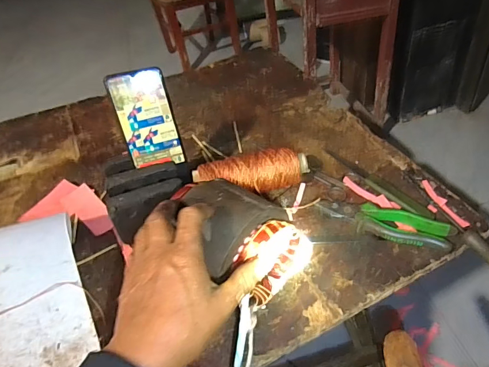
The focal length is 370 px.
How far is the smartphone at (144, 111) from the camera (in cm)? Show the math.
Edge pixels: (131, 71), (157, 164)
Physical span parallel to the image plane ≈ 14.2 cm
Span in the image = √((157 - 131)² + (164 - 71)²) = 97 px
Distance = focal length × physical span / span in the image = 370 × 14.2 / 97 = 54.2 cm
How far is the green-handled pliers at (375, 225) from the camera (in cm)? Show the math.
Edge pixels: (315, 205), (446, 238)
Physical span parallel to the image plane ≈ 19.4 cm
Span in the image = √((446 - 315)² + (238 - 205)²) = 135 px
Distance = focal length × physical span / span in the image = 370 × 19.4 / 135 = 53.2 cm
